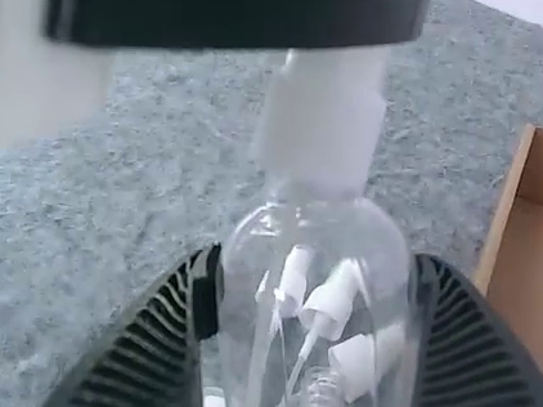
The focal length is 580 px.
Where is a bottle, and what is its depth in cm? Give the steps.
Position in the image: (317, 263)
Edges: (221, 255), (406, 249)
Size in the image = √((406 - 221)² + (255 - 249)²) = 185 px
True size ≈ 3.9 cm
Distance = focal length × true size / size in the image = 580 × 3.9 / 185 = 12.2 cm
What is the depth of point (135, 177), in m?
0.32
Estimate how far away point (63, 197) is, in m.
0.30
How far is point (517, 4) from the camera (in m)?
0.57
